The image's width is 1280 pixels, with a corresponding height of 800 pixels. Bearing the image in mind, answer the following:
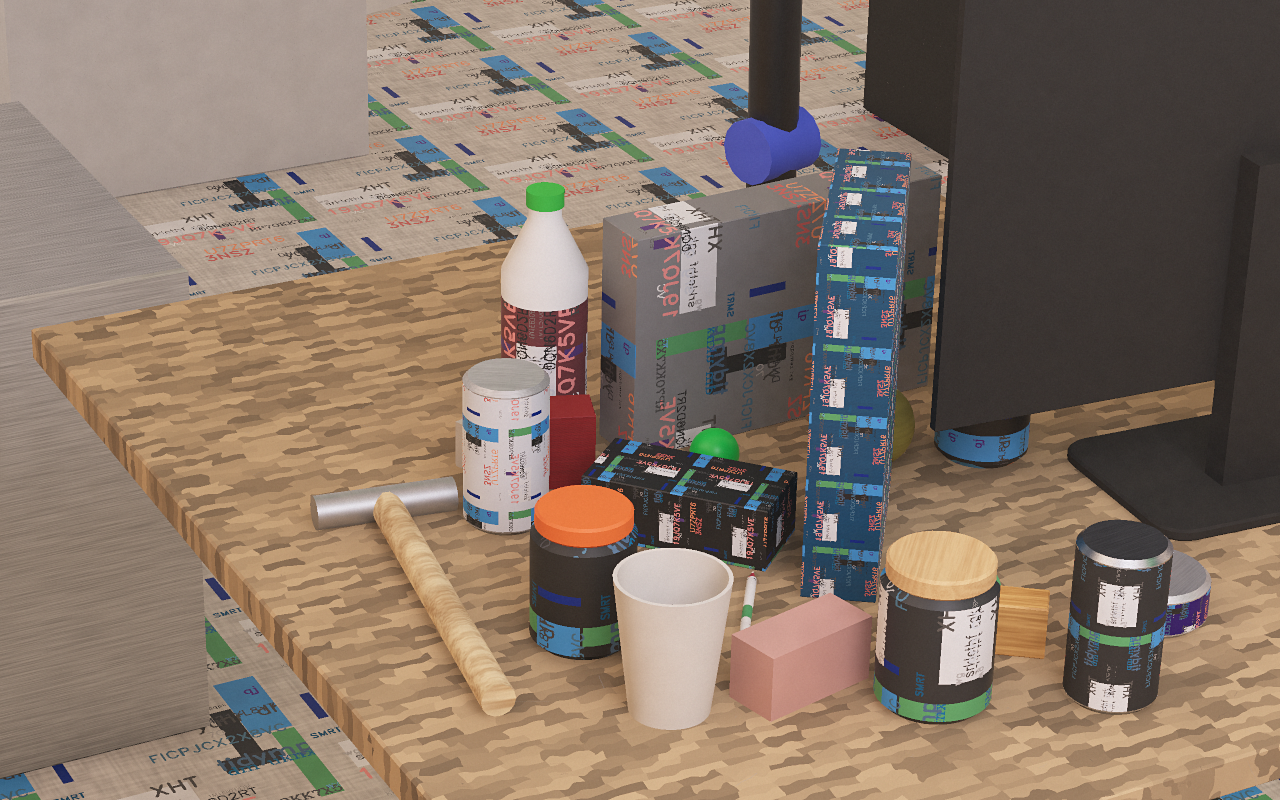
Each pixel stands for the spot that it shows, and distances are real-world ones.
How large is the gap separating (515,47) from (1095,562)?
3.644 m

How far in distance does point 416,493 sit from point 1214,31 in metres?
0.691

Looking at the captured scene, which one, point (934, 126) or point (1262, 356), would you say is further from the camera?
point (934, 126)

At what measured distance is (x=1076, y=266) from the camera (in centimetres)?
228.7

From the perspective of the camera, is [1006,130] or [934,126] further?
[934,126]

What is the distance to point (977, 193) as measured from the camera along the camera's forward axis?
7.291 ft

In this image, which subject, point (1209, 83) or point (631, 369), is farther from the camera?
point (631, 369)

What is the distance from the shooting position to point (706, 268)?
7.893 ft

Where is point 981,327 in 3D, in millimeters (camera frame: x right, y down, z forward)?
(254, -54, 2274)

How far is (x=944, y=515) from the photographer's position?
237.1cm

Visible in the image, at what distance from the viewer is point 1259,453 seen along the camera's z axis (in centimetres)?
240.5

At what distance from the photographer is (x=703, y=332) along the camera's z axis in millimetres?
2430

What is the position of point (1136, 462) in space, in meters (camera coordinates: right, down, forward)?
(0.396, 0.050, 2.438)

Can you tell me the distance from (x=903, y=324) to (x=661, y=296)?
249 millimetres

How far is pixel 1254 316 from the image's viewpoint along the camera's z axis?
234.4cm

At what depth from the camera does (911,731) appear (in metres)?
2.087

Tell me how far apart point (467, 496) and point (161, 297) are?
0.996 meters
